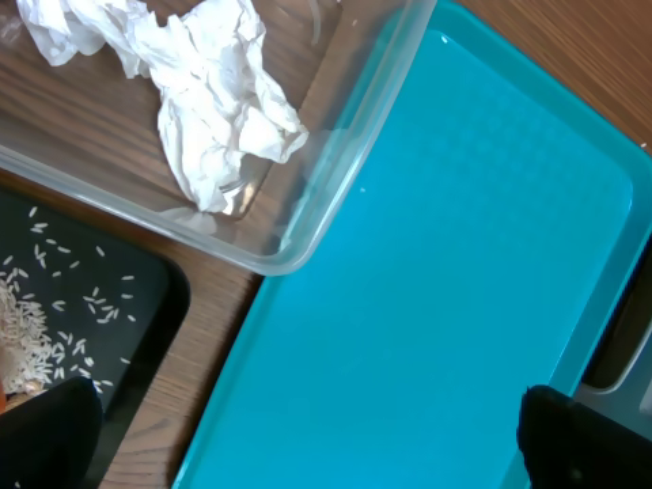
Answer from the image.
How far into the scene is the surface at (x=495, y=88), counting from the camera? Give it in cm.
33.4
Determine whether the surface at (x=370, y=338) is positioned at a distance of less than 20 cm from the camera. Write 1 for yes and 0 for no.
0
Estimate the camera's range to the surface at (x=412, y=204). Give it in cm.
32.5
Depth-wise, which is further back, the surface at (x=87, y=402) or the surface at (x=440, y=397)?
surface at (x=440, y=397)
